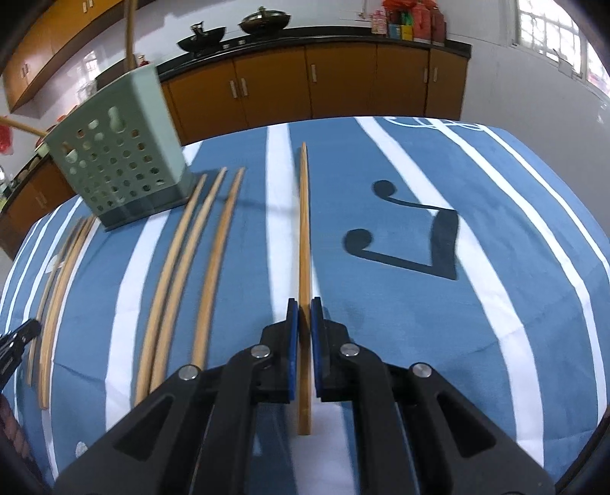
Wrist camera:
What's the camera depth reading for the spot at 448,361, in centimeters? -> 10.1 cm
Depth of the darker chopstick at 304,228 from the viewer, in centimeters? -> 16.7 cm
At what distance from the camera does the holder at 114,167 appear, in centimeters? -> 15.8 cm
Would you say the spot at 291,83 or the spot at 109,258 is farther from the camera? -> the spot at 291,83
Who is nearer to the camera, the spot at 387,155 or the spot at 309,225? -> the spot at 309,225
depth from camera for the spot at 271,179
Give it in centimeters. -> 22.0 cm
